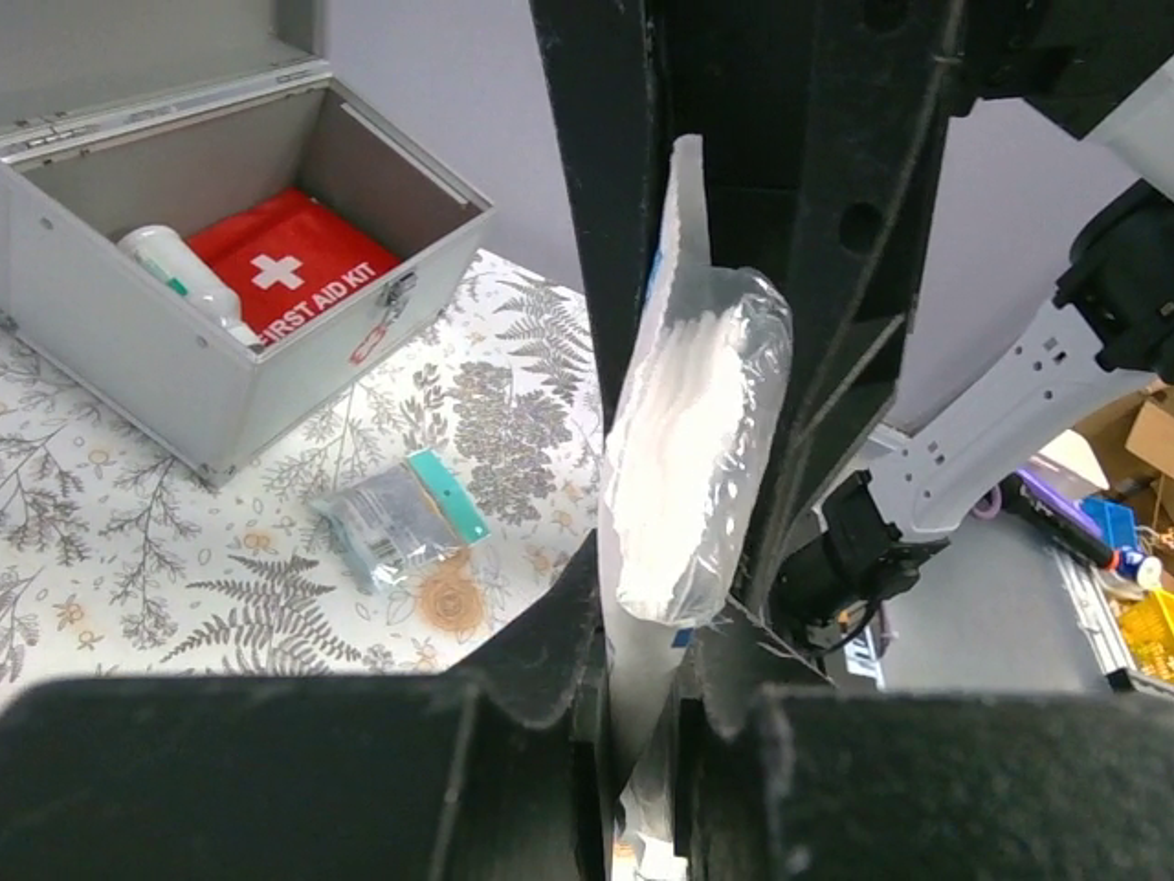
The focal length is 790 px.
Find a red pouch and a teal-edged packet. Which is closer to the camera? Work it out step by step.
Red pouch: pixel (285, 252), depth ≈ 56.4 cm
Teal-edged packet: pixel (404, 518), depth ≈ 51.0 cm
Comparison: 51.0 < 56.4
Answer: teal-edged packet
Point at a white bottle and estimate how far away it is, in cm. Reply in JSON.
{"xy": [155, 246], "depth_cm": 48.0}
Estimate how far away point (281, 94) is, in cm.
52.9
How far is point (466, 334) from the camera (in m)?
0.662
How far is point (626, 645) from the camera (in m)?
0.095
